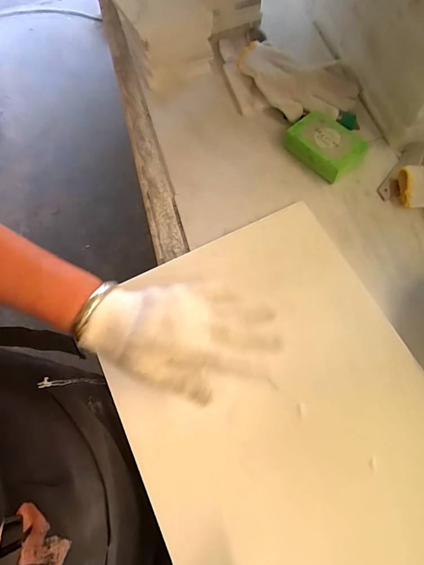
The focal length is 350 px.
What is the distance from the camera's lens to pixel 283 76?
0.509 m

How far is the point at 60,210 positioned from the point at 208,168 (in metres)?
1.176

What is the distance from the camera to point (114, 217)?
1450 millimetres

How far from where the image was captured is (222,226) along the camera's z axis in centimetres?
44.7

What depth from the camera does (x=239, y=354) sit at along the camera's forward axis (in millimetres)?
311

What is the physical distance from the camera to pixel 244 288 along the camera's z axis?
345 mm

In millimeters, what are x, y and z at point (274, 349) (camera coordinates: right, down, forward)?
(59, 62, 323)

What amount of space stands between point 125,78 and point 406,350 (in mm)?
592

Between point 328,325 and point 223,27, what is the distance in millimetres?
506

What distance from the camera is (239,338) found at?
1.027 feet

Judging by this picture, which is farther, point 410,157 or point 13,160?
point 13,160

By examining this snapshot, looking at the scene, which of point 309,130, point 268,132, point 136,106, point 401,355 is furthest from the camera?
point 136,106

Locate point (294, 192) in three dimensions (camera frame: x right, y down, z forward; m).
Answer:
(0.109, -0.118, 0.456)

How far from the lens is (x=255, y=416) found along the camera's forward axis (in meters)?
0.361

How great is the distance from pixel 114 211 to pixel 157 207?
1.032m

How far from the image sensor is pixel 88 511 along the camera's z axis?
0.868 ft

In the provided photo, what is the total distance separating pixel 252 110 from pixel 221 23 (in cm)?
16.7

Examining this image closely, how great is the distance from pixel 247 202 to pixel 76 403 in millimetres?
314

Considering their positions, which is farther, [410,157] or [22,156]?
[22,156]

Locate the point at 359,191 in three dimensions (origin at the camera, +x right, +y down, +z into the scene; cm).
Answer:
(19.6, -12.0, 46.1)

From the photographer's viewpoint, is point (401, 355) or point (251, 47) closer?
point (401, 355)

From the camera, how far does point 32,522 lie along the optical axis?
0.226 m

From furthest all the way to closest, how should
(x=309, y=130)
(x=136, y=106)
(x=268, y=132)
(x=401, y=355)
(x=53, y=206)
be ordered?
(x=53, y=206), (x=136, y=106), (x=268, y=132), (x=309, y=130), (x=401, y=355)
